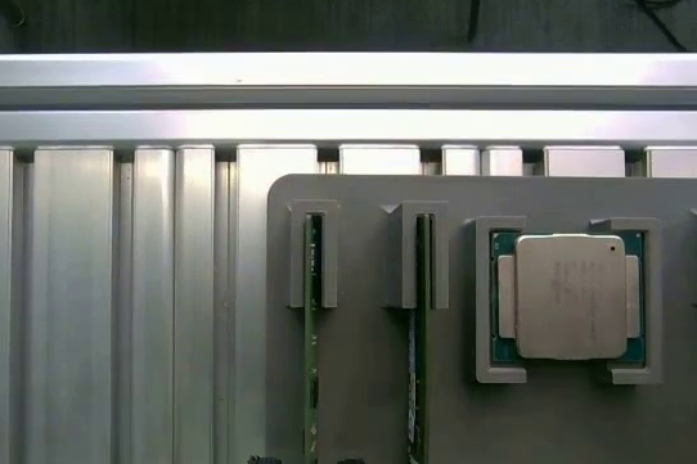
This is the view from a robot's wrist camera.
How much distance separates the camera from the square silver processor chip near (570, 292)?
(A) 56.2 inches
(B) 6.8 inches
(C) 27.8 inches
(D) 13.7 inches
B
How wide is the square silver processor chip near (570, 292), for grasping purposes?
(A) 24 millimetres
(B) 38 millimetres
B
